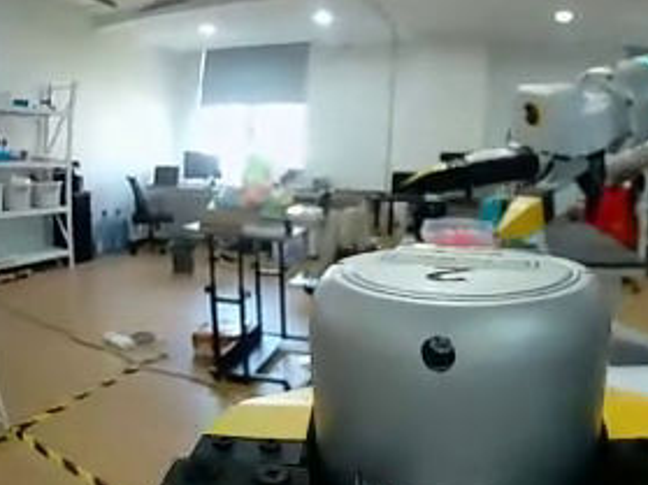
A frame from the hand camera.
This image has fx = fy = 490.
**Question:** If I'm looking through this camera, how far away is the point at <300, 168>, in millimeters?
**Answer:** Around 5254 mm.

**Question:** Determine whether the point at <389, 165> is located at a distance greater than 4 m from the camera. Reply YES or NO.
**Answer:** YES

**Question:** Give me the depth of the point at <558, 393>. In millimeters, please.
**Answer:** Its depth is about 66 mm.

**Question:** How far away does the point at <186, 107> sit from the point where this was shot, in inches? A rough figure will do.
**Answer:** I'd estimate 232 in.

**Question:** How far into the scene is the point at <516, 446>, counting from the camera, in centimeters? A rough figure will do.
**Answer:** I'd say 7 cm.

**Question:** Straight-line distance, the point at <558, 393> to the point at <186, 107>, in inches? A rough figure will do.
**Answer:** About 249 in apart.

